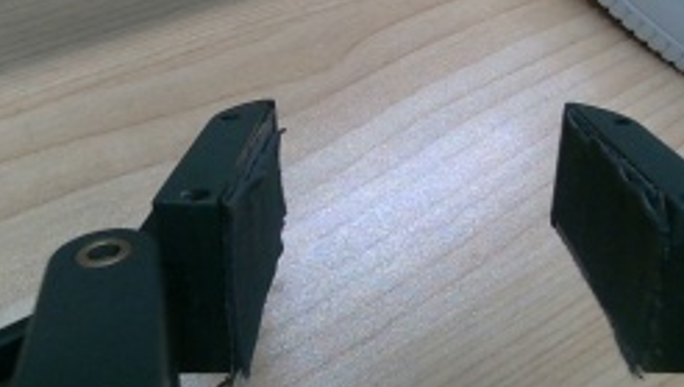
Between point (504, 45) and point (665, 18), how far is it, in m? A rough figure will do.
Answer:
0.05 meters
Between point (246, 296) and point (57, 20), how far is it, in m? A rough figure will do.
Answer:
0.11 meters
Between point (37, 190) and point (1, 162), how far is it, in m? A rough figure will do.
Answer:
0.01 meters
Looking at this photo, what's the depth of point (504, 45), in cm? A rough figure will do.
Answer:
18 centimeters
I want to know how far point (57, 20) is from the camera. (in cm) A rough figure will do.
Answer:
16 centimeters
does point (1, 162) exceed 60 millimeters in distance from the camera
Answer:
yes
